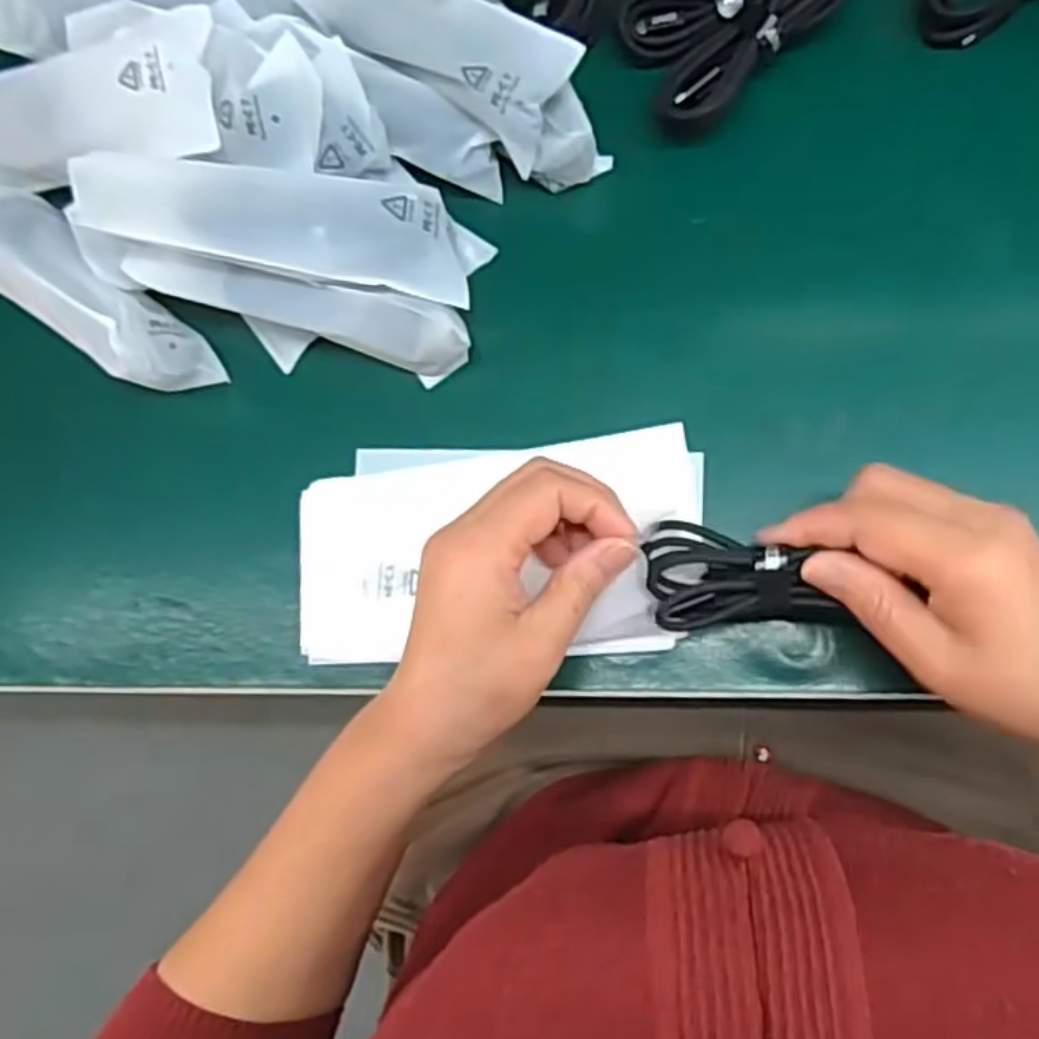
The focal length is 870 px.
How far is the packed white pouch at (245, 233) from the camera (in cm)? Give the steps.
Edge pixels: (68, 176), (458, 250)
Actual span ≈ 16.6 cm
Span in pixels = √((458 − 68)² + (250 − 176)²) = 397 px
Depth = focal length × actual span ÷ span in pixels = 870 × 16.6 ÷ 397 = 36.4 cm
